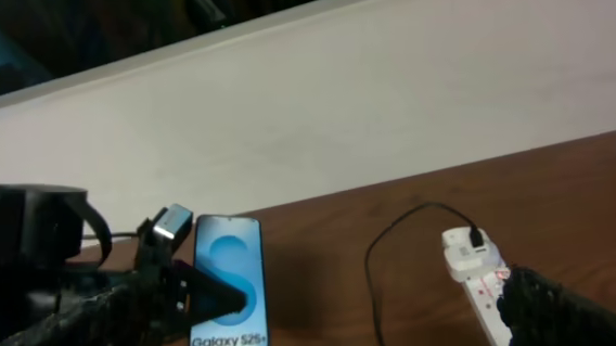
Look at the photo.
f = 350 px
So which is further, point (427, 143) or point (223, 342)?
point (427, 143)
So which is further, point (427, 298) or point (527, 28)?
point (527, 28)
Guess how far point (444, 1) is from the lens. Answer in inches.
about 22.8in
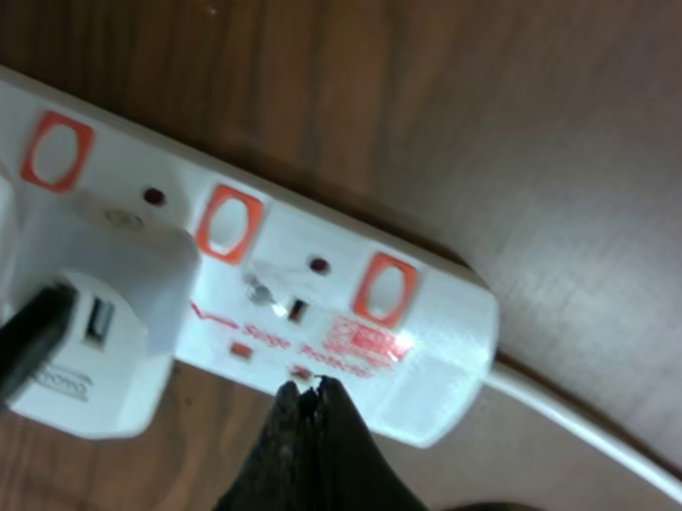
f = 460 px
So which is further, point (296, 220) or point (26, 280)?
point (296, 220)
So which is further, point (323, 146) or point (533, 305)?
point (533, 305)
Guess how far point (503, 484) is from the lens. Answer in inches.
about 8.6in
